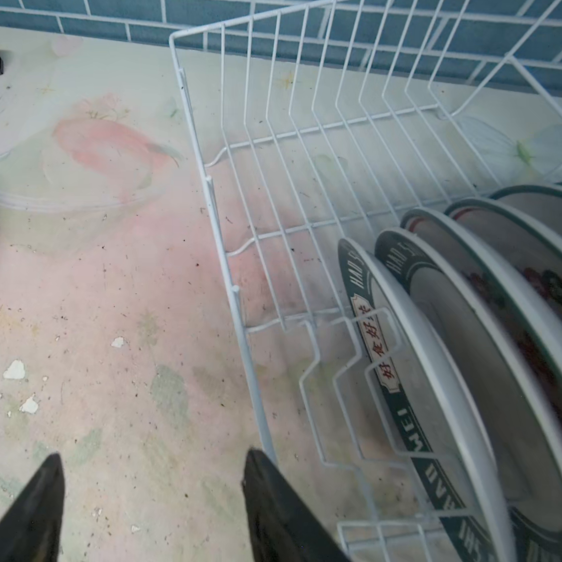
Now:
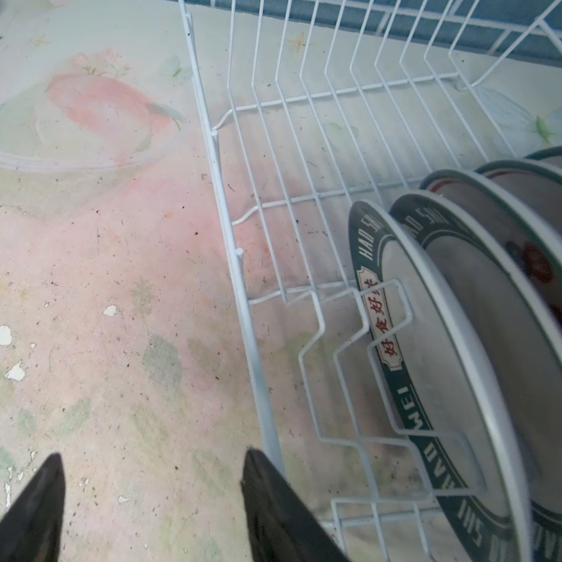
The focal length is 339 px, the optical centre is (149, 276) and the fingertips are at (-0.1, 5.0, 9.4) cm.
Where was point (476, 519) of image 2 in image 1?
[474, 538]
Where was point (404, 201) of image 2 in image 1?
[385, 236]
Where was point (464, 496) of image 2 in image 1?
[463, 516]
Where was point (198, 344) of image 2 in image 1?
[203, 372]
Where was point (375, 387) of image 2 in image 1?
[374, 410]
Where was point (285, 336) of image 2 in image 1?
[286, 362]
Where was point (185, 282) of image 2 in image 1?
[189, 312]
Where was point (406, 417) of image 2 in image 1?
[407, 438]
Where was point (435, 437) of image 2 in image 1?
[434, 459]
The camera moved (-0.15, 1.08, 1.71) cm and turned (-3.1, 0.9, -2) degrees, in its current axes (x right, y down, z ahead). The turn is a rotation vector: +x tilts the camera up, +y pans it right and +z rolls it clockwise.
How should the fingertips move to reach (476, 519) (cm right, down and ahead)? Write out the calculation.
In image 1: (474, 538)
Lens distortion: small
Corrected for the turn = (474, 538) rotated by (3.1, -0.9, 2) degrees = (443, 517)
Shift in x = 443 - 476 = -33 px
Pixels from centre = 443 - 149 = 294 px
Depth = (focal length * move right - pixels from centre * move ahead) / shift = (339 * (-0.15) - 294 * 1.71) / (-33) = (-50.85 - 502.74) / (-33) = -553.59 / (-33) = 16.8 cm
Right of the camera ~ 16.3 cm
Down from the camera ~ 11.3 cm
From the fingertips = (right, down, depth) - fingertips = (16.3, 11.3, 16.8) - (-0.1, 5.0, 9.4) = (16.4, 6.3, 7.4) cm
Would closing now pinch that exact spot? no
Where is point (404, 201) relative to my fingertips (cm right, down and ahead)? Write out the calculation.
In image 1: (385, 236)
Lens distortion: small, but non-square pixels can throw off triangulation
Depth ~ 19.1 cm
Right of the camera ~ 14.4 cm
Down from the camera ~ -4.0 cm
From the fingertips = (right, down, depth) - fingertips = (14.4, -4.0, 19.1) - (-0.1, 5.0, 9.4) = (14.5, -9.0, 9.7) cm
Would closing now pinch that exact spot? no
